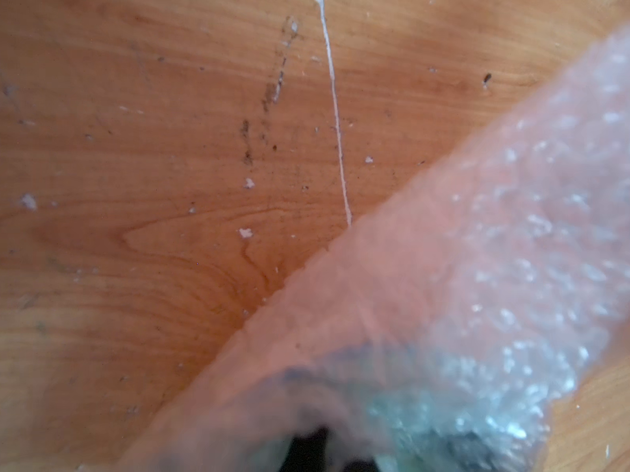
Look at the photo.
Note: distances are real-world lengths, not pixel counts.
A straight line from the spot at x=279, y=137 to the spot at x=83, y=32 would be 2.6in long.
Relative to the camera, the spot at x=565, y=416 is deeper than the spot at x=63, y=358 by 4.3in.
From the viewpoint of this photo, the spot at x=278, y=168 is 4.2in away.
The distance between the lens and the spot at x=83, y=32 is 3.2in.
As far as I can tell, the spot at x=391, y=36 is 4.6in from the camera.
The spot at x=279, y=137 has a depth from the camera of 4.1in.
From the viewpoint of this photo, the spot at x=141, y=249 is 3.7in away.
